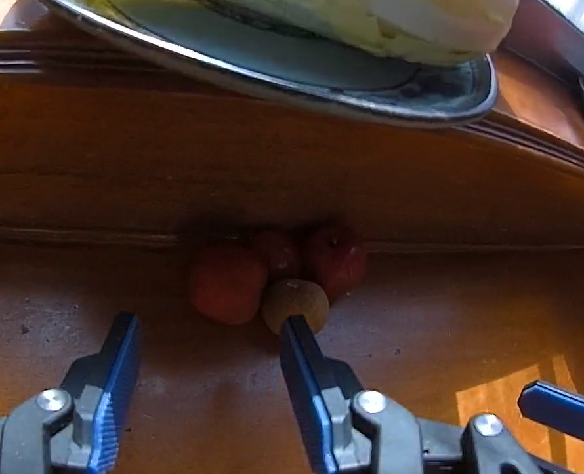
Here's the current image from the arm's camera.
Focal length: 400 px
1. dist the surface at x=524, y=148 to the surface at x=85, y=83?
19.1 centimetres.
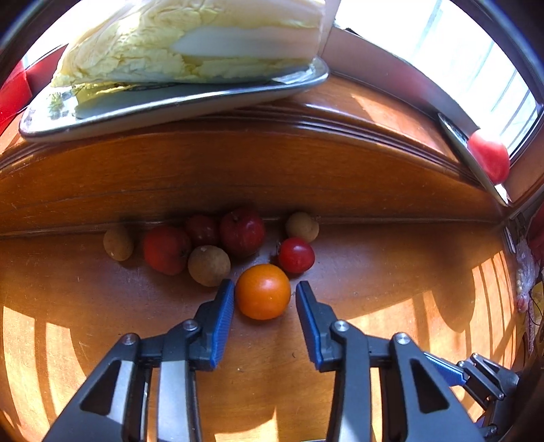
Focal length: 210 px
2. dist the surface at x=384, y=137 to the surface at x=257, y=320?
14.6 centimetres.
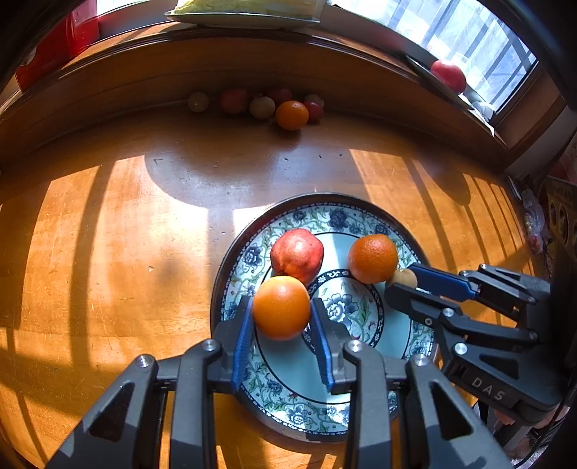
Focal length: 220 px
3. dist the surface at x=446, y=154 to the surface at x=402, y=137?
13.4 centimetres.
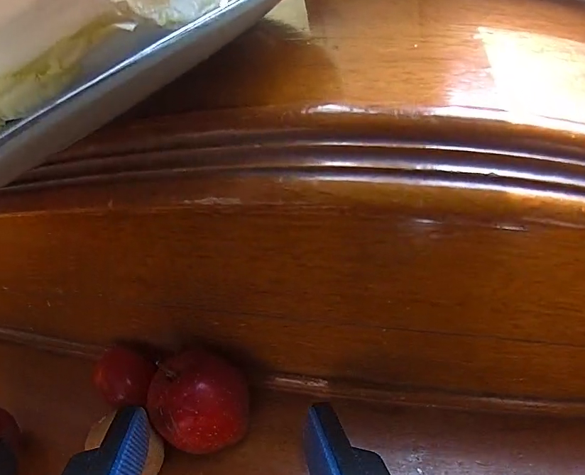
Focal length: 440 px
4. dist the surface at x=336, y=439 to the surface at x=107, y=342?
9.7 centimetres.
